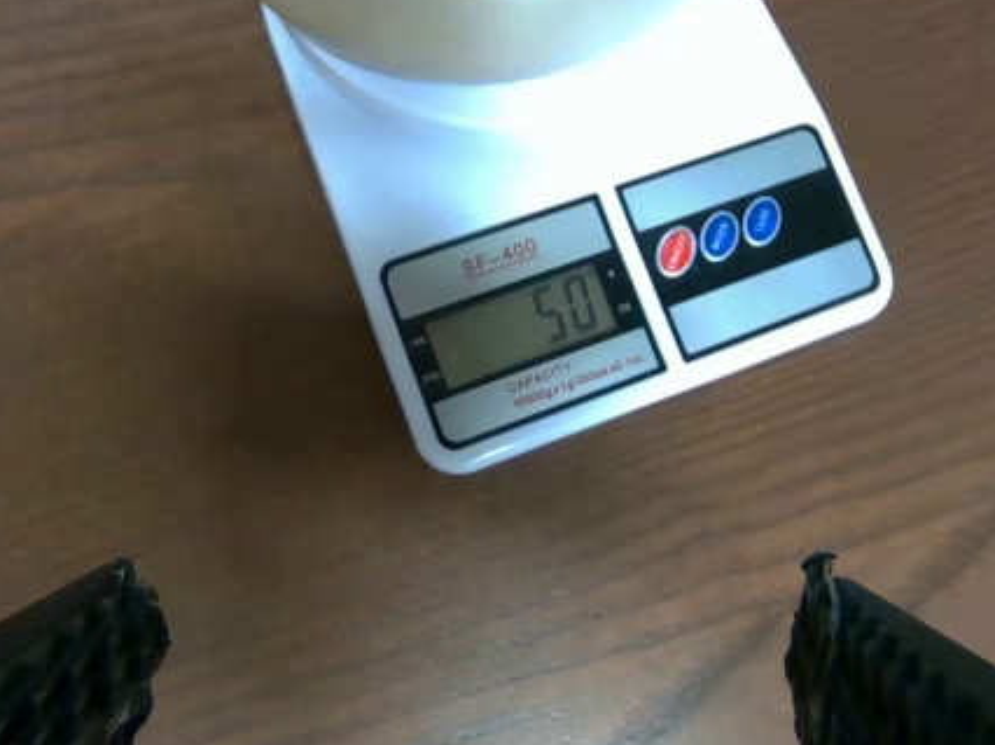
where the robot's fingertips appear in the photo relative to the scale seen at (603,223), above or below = below
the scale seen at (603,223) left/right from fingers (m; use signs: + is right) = 0.036
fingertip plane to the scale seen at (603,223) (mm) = 145
